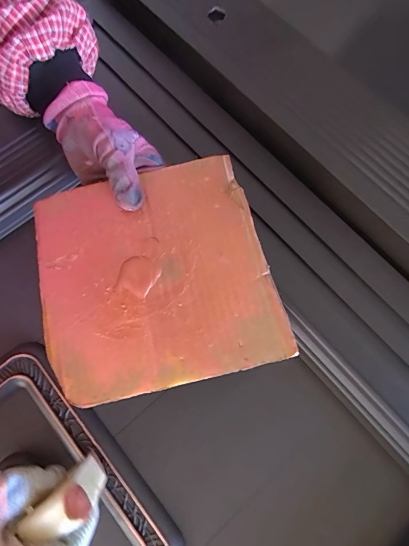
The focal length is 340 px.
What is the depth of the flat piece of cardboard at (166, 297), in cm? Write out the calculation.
Edge pixels: (42, 323), (269, 267)
Physical size ≈ 18.6 cm
Apparent size = √((269 − 42)² + (323 − 267)²) = 234 px
Distance = focal length × physical size ÷ apparent size = 340 × 18.6 ÷ 234 = 27.0 cm
